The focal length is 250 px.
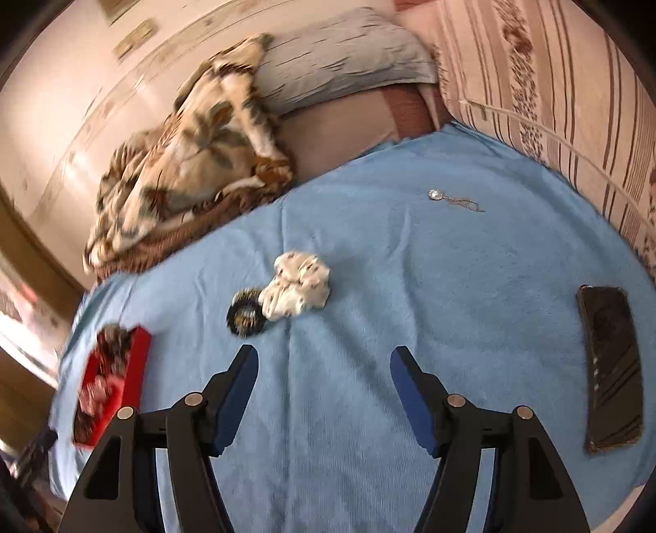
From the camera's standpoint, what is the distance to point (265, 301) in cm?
28.1

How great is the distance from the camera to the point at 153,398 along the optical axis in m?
0.283

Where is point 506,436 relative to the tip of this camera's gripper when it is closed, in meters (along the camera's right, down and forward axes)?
(0.058, 0.013, -0.075)

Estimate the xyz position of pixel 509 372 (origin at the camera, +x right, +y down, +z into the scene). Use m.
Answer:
(0.151, 0.073, 0.156)

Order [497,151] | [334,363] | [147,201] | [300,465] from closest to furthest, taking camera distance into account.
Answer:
[300,465] < [334,363] < [497,151] < [147,201]

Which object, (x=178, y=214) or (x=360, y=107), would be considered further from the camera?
(x=178, y=214)

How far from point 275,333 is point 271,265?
0.380ft

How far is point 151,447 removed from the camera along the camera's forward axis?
56mm

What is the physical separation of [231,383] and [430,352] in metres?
0.173

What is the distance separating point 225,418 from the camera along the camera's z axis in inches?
2.77

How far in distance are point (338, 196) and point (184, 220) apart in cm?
36.0

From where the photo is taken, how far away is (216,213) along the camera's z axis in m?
0.519

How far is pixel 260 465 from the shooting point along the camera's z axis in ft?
0.603

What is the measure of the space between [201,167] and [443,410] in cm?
54.5

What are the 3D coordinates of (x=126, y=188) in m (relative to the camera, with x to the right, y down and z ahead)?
(-0.533, -0.257, 0.491)

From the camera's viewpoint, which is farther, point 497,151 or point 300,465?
point 497,151

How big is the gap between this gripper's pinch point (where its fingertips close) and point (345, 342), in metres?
0.115

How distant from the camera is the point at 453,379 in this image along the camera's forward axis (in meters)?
0.175

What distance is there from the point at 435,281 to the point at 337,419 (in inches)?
6.46

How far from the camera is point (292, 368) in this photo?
245 millimetres

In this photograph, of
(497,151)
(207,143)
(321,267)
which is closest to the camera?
(321,267)

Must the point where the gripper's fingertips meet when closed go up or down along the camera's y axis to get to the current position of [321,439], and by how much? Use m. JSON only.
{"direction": "down", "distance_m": 0.097}

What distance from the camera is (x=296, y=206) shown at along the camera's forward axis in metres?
0.451

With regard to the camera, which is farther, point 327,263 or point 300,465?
point 327,263

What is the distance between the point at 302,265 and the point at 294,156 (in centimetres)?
33.5

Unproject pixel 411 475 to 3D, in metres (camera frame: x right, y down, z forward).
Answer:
(0.066, 0.144, 0.139)

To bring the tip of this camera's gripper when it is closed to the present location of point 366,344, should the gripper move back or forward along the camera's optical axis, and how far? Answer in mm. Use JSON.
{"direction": "forward", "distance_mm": 101}
